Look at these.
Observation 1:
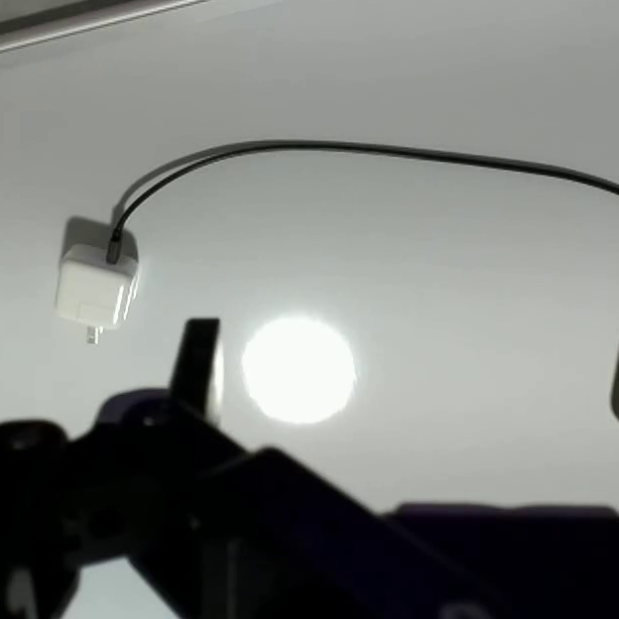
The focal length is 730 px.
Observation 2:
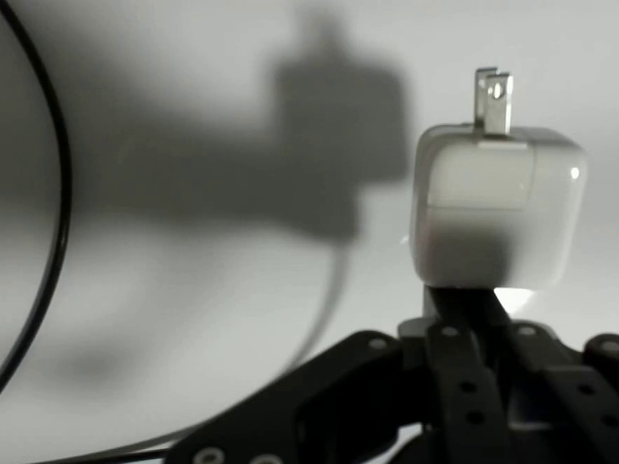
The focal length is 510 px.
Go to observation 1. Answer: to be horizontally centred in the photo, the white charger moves right.
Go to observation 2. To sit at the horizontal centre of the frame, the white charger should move left.
